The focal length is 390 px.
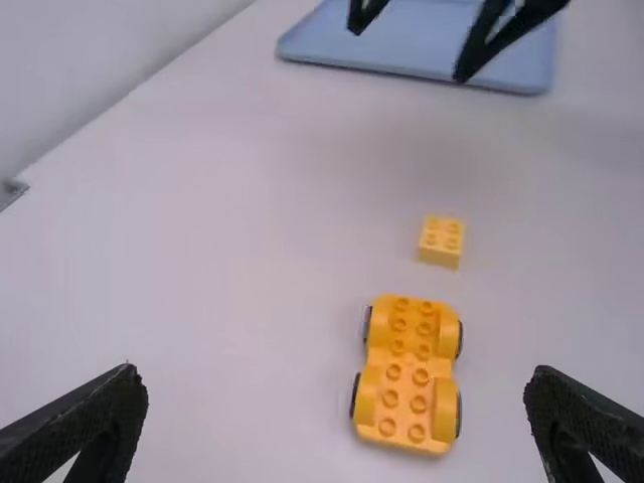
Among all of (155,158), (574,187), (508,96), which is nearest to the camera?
(574,187)

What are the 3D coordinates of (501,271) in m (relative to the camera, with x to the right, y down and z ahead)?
(0.133, 0.020, 0.304)

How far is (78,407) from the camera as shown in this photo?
0.071 metres

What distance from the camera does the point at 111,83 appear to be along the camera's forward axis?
20.47 inches

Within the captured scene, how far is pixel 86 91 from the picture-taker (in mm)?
490

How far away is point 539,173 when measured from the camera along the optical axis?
0.375 m

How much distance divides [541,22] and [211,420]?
31.3 centimetres

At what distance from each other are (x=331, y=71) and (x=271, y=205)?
266 mm

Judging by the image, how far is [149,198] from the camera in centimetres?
37.7

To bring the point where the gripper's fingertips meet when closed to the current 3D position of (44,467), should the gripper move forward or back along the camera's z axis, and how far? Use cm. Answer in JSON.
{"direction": "back", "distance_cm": 3.1}

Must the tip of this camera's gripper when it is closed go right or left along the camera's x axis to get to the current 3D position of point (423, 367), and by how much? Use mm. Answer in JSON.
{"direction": "right", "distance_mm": 54}

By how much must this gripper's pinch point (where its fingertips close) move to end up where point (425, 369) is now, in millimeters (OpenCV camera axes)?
(55, 39, 136)

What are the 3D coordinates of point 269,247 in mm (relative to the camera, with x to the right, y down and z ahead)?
(-52, 1, 330)

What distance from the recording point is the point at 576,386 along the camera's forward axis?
0.078m

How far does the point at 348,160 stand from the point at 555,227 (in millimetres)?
200

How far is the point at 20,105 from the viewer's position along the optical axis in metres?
0.424

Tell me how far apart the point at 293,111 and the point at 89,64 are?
0.873 ft

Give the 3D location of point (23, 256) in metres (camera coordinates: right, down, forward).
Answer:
(-0.265, 0.009, 0.336)

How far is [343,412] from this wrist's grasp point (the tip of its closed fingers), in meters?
0.161

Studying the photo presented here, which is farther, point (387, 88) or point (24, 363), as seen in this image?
point (387, 88)

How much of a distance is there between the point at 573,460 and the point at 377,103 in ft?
1.464

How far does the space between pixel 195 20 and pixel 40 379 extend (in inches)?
23.53

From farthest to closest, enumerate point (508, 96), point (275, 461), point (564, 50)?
point (564, 50), point (508, 96), point (275, 461)

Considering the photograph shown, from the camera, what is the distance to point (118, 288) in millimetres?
309

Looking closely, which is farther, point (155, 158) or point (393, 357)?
point (155, 158)

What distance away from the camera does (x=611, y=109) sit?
441 millimetres

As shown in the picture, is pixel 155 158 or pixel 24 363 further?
pixel 155 158
